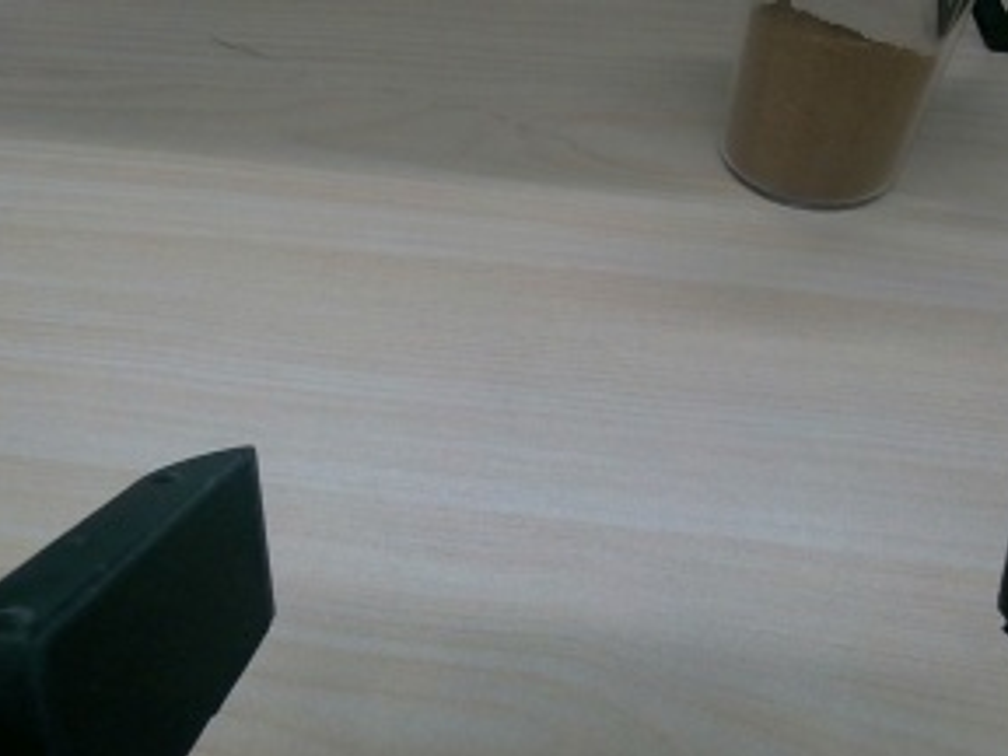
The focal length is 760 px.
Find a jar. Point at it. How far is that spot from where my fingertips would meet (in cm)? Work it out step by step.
Where the fingertips would meet: at (622, 478), depth ≈ 11.2 cm
Jar: at (834, 92), depth ≈ 21.7 cm
Ahead = object depth - fingertip depth = 21.7 - 11.2 = 10.5 cm
Right of the fingertips ≈ 7.0 cm
Down from the fingertips ≈ -10.3 cm
Total distance = √(ahead² + right² + down²) = √(10.5² + 7.0² + (-10.3)²) = 16.3 cm
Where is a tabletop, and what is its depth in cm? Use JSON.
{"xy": [558, 435], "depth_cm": 18.9}
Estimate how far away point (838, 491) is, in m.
0.180
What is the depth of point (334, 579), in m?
0.165
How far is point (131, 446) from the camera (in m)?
0.185
